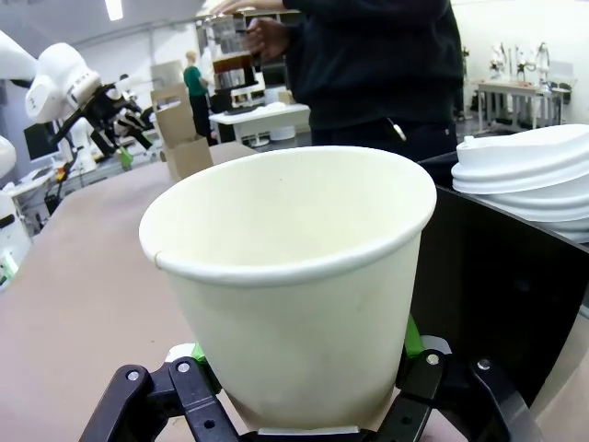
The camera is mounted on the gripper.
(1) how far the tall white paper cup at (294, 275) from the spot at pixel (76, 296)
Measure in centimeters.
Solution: 42.9 centimeters
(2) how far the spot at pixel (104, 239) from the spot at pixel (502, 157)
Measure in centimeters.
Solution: 58.3 centimeters
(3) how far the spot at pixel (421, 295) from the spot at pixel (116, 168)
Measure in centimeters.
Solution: 230.4 centimeters
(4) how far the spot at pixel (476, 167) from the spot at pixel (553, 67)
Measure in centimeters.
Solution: 562.1 centimeters
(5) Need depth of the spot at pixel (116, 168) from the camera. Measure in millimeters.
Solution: 2036 millimeters
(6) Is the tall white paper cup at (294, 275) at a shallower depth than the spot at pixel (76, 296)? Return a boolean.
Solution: true
